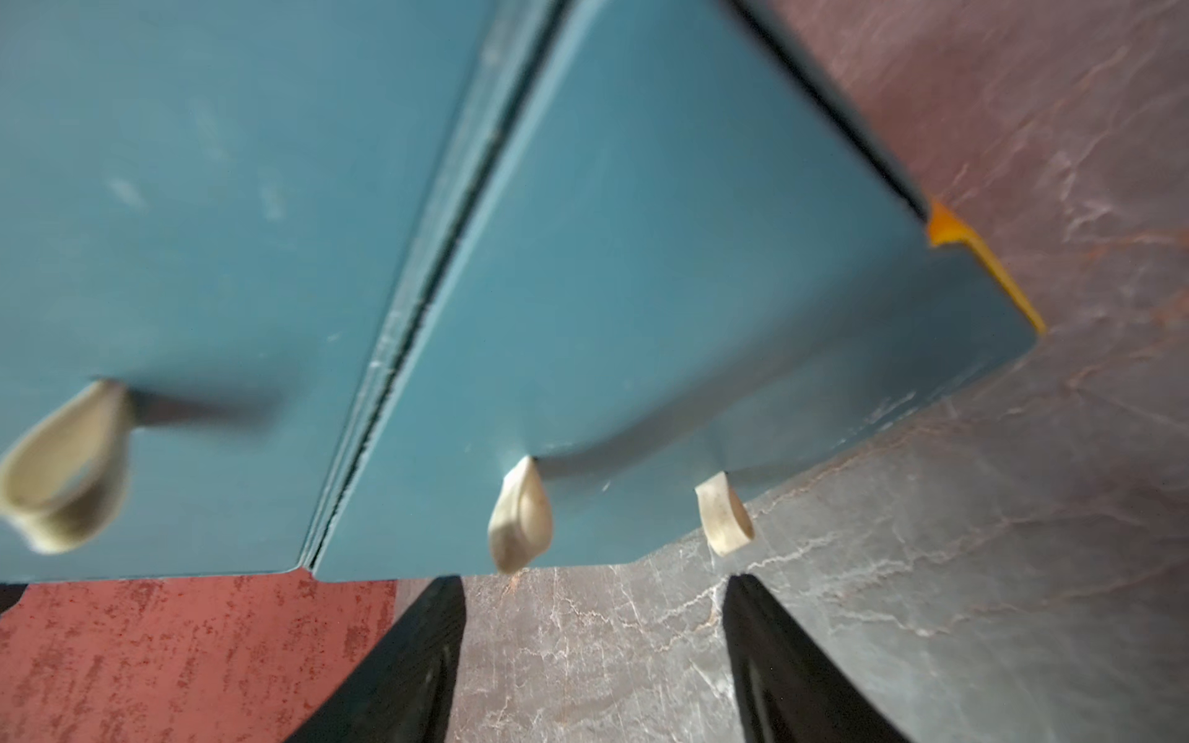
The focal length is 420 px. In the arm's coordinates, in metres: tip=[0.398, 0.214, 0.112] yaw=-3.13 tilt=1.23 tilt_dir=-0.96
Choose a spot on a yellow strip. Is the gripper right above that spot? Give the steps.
Yellow strip: at (947, 228)
Spot straight below the gripper: (833, 591)
Gap right in the image ≈ 0.077 m
Gap up in the image ≈ 0.054 m
Image right, in the arm's axes = (cos(yaw), sin(yaw)) = (cos(-3.13), sin(-3.13)) = (-1.000, -0.012)
Image up, in the arm's axes = (-sin(yaw), cos(yaw)) = (0.012, -1.000)
Move = gap right × image right + gap up × image up = 0.077 × (-1.000, -0.012) + 0.054 × (0.012, -1.000) = (-0.076, -0.055) m
New position = tip + move = (0.398, 0.214) + (-0.076, -0.055) = (0.322, 0.159) m
Distance to move = √((-0.076)² + (-0.055)²) = 0.094 m
Lined up (within 0.02 m)? 0.094 ≥ 0.02, so no
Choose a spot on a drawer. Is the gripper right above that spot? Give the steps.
Drawer: at (700, 308)
Spot straight below the gripper: (833, 591)
Gap right in the image ≈ 0.051 m (as if seen from straight overhead; perspective puts the point's pixel left of the landing spot)
Gap up in the image ≈ 0.042 m
Image right, in the arm's axes = (cos(yaw), sin(yaw)) = (cos(-3.13), sin(-3.13)) = (-1.000, -0.012)
Image up, in the arm's axes = (-sin(yaw), cos(yaw)) = (0.012, -1.000)
Move = gap right × image right + gap up × image up = 0.051 × (-1.000, -0.012) + 0.042 × (0.012, -1.000) = (-0.050, -0.043) m
New position = tip + move = (0.398, 0.214) + (-0.050, -0.043) = (0.348, 0.171) m
Distance to move = √((-0.050)² + (-0.043)²) = 0.066 m
Lined up (within 0.02 m)? 0.066 ≥ 0.02, so no
